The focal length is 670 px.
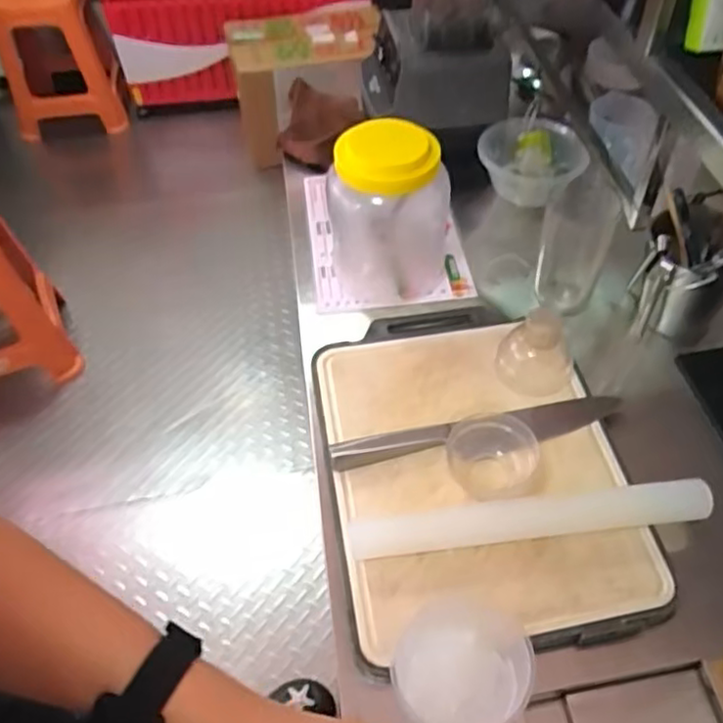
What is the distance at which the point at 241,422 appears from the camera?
67.02 inches

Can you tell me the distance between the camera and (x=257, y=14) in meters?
2.347

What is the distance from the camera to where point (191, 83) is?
2.453m

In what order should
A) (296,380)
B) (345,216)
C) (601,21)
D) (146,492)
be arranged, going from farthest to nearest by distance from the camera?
(296,380) → (146,492) → (601,21) → (345,216)

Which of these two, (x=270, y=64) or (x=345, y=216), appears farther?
(x=270, y=64)

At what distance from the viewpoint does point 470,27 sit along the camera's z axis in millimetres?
944

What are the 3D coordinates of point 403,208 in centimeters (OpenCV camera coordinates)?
(5.4, -19.1, 83.6)

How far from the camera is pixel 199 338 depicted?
203.2cm

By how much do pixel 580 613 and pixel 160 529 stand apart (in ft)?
3.789

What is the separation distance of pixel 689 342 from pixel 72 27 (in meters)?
2.290

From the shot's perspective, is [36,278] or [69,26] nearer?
[36,278]

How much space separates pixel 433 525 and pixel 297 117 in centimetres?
78.9

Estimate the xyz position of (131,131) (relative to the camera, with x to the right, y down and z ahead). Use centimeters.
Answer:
(-82.4, -83.4, 251.5)

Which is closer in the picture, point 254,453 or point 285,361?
point 254,453

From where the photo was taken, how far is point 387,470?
69.7 cm

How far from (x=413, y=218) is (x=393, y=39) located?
36.2 centimetres

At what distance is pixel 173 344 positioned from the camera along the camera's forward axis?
6.711ft

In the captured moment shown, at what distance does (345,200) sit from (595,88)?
1.933ft

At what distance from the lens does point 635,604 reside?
1.918 feet

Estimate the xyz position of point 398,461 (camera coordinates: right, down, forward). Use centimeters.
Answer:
(4.0, 10.4, 69.7)

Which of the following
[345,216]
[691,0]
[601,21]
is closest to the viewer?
[691,0]

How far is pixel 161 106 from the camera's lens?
2.545 metres

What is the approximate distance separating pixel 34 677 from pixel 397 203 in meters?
0.605
